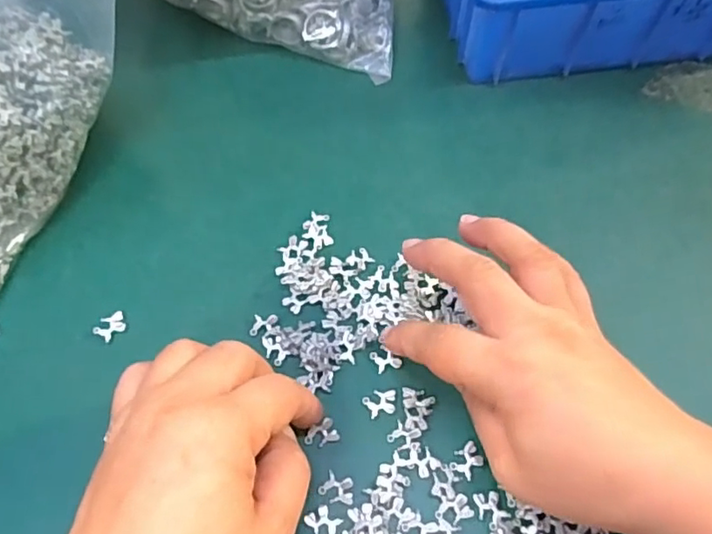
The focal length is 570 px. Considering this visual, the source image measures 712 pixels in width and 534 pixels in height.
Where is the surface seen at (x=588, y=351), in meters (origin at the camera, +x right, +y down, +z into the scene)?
(0.090, 0.033, 0.221)

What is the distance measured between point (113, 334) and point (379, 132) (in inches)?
7.71

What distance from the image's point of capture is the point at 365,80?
378 millimetres

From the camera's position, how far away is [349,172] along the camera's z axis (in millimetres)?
346

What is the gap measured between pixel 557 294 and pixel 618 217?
0.375ft

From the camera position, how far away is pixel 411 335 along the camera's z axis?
9.85 inches

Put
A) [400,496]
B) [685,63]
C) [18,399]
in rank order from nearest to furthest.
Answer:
[400,496]
[18,399]
[685,63]

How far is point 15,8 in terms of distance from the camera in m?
0.313

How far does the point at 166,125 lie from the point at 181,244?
0.299ft

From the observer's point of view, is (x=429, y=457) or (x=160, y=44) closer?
(x=429, y=457)

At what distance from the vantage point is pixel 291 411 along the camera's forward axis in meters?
0.226

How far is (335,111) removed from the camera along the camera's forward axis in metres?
0.368

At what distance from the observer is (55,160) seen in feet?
0.988

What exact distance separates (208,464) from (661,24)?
0.360m

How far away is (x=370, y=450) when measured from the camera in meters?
0.265

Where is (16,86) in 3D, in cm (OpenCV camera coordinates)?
(-16.8, -8.9, 28.1)

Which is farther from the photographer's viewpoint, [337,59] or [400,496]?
[337,59]

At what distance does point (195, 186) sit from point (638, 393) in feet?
0.843

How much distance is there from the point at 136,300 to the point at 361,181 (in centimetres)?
14.4

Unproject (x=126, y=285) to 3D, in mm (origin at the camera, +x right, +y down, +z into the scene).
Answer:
(-124, 10, 307)

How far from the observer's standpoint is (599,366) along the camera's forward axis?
8.57 inches

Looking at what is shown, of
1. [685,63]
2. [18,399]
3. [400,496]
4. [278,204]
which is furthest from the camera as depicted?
[685,63]

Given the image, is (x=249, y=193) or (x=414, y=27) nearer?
(x=249, y=193)
